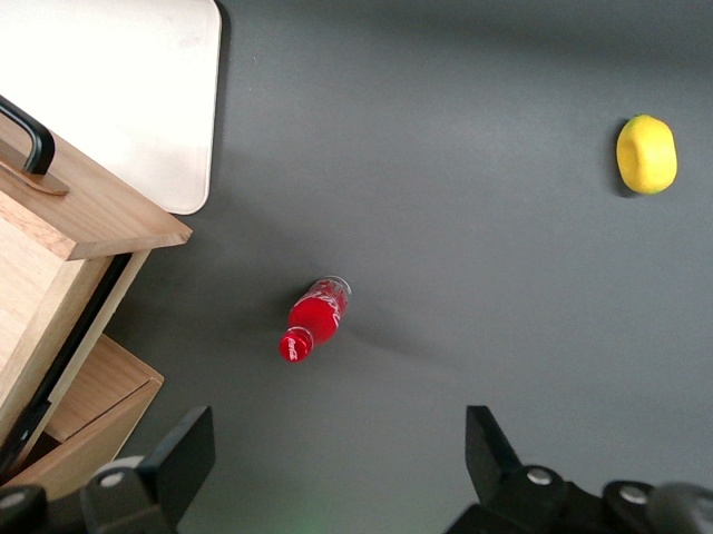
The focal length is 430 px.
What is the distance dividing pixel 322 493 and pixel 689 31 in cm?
74.7

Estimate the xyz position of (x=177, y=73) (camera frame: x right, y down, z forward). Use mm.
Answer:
(-231, -243, 534)

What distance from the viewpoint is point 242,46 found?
52.1 centimetres

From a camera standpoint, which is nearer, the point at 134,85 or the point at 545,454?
the point at 134,85

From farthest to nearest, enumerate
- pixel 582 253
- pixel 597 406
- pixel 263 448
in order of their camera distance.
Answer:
pixel 263 448, pixel 597 406, pixel 582 253

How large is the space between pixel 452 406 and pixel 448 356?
7.3 centimetres

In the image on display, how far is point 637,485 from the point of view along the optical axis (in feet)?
0.302

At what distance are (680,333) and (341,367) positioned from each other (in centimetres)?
43.4

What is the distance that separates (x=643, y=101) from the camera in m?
0.486

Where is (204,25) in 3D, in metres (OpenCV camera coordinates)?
(-0.192, -0.297, 0.519)

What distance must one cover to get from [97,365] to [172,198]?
24.5 cm

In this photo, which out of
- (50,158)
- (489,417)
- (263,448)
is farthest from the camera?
(263,448)

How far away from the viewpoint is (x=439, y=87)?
50.6cm

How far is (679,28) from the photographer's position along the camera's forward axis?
0.469 metres

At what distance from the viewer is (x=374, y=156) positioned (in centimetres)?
53.0

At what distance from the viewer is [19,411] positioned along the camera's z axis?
1.160 feet

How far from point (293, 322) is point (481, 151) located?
0.984ft

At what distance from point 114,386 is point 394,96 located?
51.4 centimetres

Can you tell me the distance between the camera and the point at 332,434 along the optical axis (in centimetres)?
61.4

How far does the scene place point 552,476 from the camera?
3.75 inches

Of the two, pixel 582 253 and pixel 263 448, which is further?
pixel 263 448

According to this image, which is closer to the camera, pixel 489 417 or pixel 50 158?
pixel 489 417

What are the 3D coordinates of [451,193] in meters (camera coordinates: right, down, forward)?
(0.111, -0.092, 0.528)
